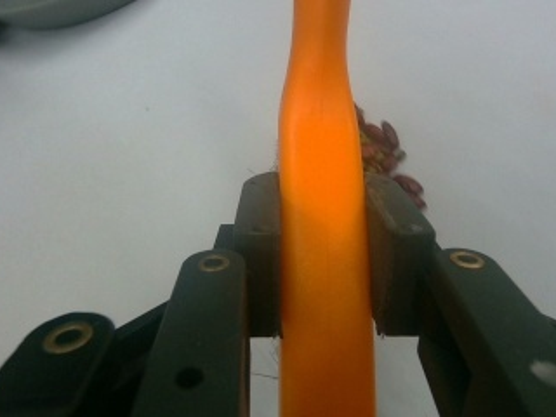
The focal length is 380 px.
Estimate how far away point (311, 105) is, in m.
0.083
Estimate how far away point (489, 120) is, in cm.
20.3
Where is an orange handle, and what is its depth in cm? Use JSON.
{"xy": [327, 353], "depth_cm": 8.4}
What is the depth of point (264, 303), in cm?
7.7
